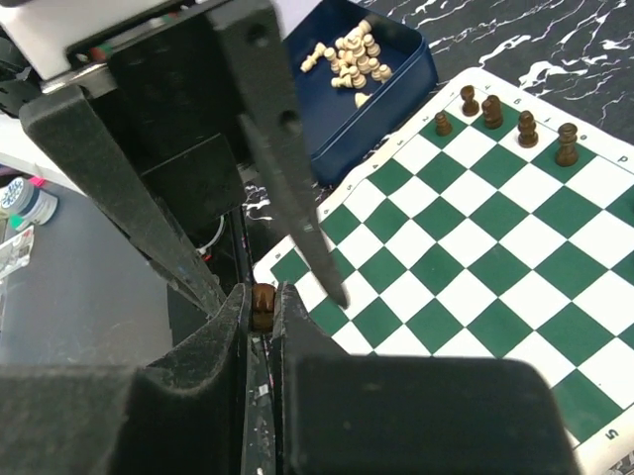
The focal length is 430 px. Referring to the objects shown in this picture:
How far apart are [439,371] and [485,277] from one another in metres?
0.374

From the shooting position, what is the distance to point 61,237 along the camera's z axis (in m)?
0.712

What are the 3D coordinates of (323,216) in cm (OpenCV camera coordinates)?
(0.6, -2.4, 48.3)

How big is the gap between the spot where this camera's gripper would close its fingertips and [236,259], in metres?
0.370

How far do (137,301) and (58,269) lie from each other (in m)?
0.218

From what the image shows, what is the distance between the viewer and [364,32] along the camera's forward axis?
53.0cm

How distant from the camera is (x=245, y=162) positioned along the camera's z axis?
0.667ft

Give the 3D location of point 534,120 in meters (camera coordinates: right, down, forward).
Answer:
(0.189, -0.102, 0.388)

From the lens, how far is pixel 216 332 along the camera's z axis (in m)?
0.095

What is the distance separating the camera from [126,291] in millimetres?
582

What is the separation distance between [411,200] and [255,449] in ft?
0.956

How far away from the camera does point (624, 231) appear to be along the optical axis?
1.153 feet

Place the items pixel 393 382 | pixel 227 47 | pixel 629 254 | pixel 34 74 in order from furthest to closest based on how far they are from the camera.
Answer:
pixel 629 254 → pixel 34 74 → pixel 227 47 → pixel 393 382

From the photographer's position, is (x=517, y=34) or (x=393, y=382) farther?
(x=517, y=34)

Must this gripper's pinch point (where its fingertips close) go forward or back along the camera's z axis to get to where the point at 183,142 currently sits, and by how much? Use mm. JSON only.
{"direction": "forward", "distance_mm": 25}

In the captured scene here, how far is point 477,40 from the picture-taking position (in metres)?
0.487

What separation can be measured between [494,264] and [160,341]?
1.265 feet

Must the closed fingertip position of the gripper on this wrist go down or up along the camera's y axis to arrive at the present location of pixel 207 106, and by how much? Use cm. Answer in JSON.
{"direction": "up", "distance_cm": 7.1}

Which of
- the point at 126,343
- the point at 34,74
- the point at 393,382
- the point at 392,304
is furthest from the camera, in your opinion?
the point at 126,343

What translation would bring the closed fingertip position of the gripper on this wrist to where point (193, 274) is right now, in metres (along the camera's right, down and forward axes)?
(-0.031, -0.005, 0.018)

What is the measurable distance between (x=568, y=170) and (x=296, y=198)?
317 mm

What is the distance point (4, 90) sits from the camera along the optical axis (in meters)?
0.235

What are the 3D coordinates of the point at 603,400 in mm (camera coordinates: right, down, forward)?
(202, 115, 314)

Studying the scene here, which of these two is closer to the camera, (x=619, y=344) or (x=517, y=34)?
(x=619, y=344)

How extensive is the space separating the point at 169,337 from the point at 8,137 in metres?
0.276

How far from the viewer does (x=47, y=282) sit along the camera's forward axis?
0.680 meters

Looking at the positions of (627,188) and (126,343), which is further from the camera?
(126,343)
